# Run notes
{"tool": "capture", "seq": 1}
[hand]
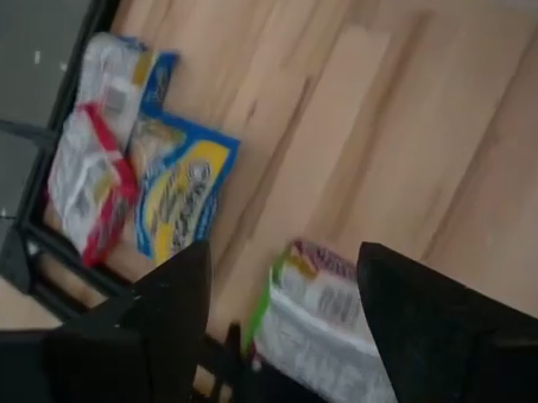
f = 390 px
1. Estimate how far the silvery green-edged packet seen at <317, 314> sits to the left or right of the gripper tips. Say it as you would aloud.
Three centimetres right
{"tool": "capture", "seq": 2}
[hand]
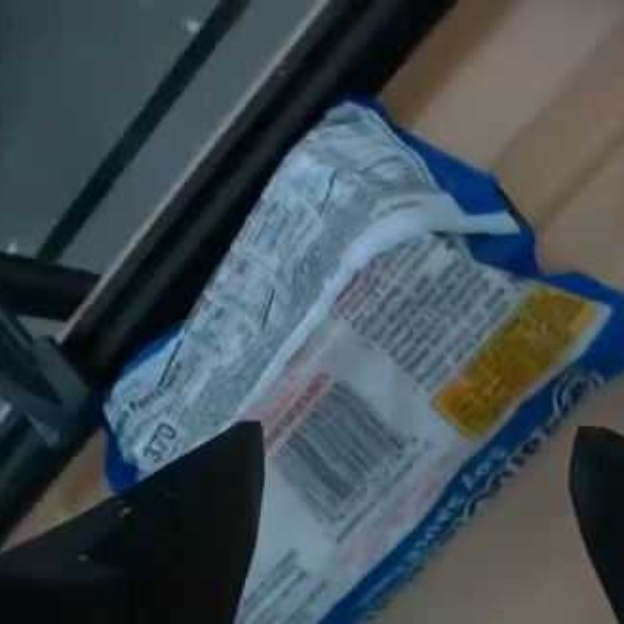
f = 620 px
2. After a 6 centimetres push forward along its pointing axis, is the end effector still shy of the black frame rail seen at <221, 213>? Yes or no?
Yes
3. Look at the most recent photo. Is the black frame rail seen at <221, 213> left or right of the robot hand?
Left
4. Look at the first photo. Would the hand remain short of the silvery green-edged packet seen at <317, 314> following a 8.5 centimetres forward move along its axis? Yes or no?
Yes
